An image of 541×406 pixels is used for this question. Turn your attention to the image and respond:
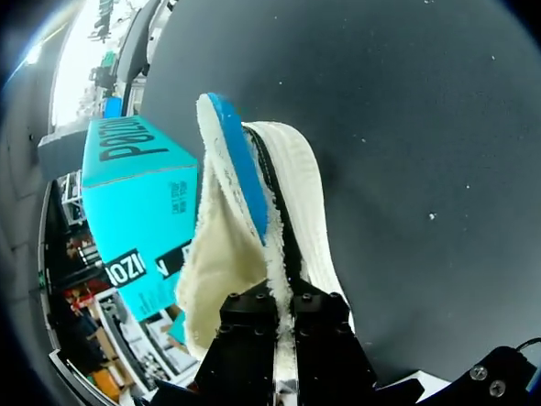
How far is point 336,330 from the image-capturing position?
0.203 ft

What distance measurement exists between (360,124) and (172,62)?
357 mm

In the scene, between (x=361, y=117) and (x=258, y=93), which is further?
(x=258, y=93)

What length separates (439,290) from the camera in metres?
0.093

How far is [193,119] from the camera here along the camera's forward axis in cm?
23.2

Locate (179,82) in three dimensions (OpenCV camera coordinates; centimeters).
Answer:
(-15.3, -19.8, 24.7)

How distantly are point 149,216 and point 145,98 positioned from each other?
0.380 m

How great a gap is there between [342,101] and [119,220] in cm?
24.8

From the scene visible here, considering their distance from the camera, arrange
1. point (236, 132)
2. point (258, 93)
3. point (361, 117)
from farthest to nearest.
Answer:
point (258, 93)
point (361, 117)
point (236, 132)

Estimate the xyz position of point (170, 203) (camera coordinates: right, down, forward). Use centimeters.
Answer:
(-12.9, -0.1, 22.5)

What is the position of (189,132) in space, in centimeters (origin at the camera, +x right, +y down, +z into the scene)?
(-11.6, -10.0, 24.5)

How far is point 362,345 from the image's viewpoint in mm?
144

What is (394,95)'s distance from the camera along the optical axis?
0.092 m

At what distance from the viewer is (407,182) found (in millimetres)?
102

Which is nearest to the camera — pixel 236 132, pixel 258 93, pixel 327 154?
pixel 236 132

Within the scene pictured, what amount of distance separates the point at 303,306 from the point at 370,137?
0.109 meters

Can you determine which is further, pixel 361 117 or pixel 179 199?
pixel 179 199

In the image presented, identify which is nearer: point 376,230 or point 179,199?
point 376,230

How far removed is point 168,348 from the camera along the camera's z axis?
1302mm

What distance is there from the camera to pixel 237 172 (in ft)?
0.284

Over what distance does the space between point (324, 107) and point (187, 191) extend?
19.4 centimetres

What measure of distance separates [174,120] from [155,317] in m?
2.153

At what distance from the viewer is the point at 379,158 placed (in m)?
0.111
